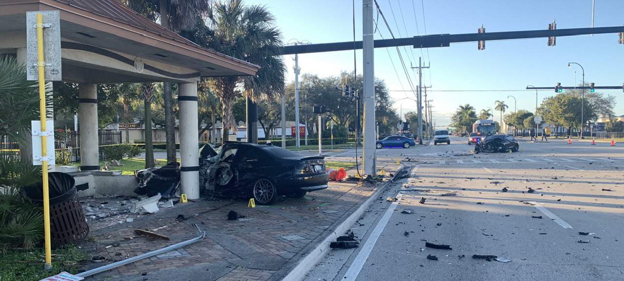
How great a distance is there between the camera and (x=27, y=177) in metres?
5.46

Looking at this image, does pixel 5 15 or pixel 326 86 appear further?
pixel 326 86

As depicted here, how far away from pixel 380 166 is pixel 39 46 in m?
19.0

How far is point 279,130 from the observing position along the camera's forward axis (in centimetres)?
7931

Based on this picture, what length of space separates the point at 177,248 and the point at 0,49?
13.6 ft

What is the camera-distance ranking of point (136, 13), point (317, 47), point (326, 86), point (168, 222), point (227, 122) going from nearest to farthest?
point (168, 222) < point (136, 13) < point (317, 47) < point (227, 122) < point (326, 86)

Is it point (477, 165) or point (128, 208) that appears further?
point (477, 165)

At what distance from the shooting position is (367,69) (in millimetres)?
15398

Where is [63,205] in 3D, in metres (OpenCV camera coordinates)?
(-3.42, 0.89, 6.02)

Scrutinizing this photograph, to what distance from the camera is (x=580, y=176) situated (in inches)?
646

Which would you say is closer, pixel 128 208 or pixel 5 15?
pixel 5 15

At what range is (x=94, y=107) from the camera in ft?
39.7

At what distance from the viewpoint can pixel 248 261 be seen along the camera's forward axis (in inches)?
228

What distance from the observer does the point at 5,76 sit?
489cm

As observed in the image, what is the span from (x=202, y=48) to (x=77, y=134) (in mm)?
15823

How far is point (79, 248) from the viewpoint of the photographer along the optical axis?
621cm

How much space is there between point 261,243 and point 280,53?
14.4 meters

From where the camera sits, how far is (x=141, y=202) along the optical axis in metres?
9.22

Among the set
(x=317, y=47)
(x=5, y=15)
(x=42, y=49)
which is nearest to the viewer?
(x=42, y=49)

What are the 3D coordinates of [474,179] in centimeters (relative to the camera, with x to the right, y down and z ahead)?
(593, 144, 1595)

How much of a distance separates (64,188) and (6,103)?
176 cm

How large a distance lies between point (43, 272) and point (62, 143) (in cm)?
1893

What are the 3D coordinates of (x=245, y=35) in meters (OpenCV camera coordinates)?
(-2.97, -4.68, 19.52)
